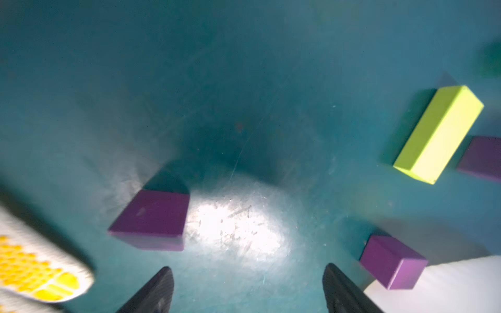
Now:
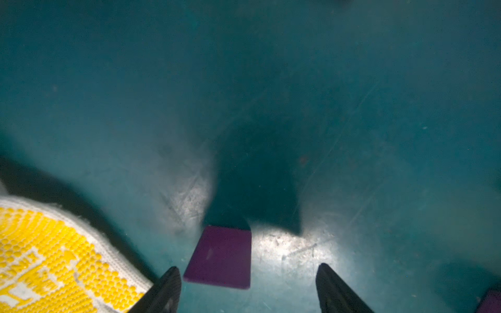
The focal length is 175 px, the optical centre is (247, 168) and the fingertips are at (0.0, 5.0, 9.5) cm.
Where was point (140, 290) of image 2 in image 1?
[56, 265]
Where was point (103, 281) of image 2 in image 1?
[0, 259]
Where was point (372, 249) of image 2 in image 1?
[295, 208]
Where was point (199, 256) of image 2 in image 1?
[129, 213]
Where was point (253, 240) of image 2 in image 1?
[191, 203]
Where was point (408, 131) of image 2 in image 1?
[322, 108]
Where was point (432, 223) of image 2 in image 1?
[337, 185]
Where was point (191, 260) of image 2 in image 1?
[120, 218]
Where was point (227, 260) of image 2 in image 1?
[162, 217]
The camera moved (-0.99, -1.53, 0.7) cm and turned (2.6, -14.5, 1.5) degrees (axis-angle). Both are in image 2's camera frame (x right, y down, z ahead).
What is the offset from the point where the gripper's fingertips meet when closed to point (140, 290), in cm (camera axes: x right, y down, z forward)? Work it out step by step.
Same point in image 1: (56, 265)
Lens distortion: small, but non-square pixels can throw off triangulation
Depth by eye ≈ 11.7 cm
Right of the camera ≈ -7.2 cm
Down from the camera ≈ 7.6 cm
From the fingertips = (right, down, depth) - fingertips = (-7.2, 7.6, 11.7) - (0.0, 5.0, 9.5) = (-7.2, 2.6, 2.2) cm
If I closed now, would that point be between the fingertips? no
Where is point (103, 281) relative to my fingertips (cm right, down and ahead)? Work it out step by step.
Same point in image 1: (0, 259)
Lens distortion: small
With the camera's turn undone = (0, 259) rotated by (-2.6, 14.5, -1.5) degrees = (98, 250)
Parallax in y = 250 - 281 = -31 px
Pixels from centre = 250 - 168 = 82 px
Depth = (focal length × move down - pixels from centre × move ahead) / parallax = (175 × (-1.53) - 82 × 0.7) / (-31) = (-267.75 - 57.4) / (-31) = -325.15 / (-31) = 10.5 cm
Right of the camera ≈ -8.6 cm
Down from the camera ≈ 6.3 cm
From the fingertips = (right, down, depth) - fingertips = (-8.6, 6.3, 10.5) - (0.0, 5.0, 9.5) = (-8.6, 1.3, 1.0) cm
If I closed now, would that point be between the fingertips? no
